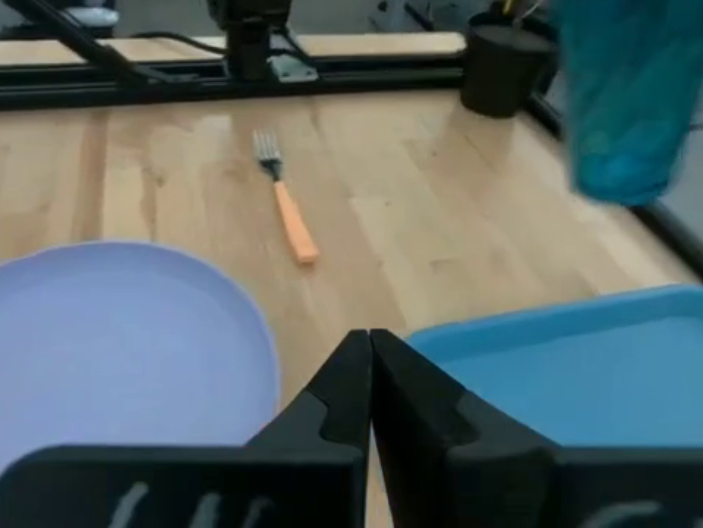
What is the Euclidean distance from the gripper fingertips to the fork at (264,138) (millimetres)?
Something like 446 millimetres.

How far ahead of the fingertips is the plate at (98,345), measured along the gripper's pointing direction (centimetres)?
Around 19.6 centimetres forward.

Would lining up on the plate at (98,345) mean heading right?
No.

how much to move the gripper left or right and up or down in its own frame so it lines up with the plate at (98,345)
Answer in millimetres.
It's 165 millimetres left and 113 millimetres down in the gripper's frame.

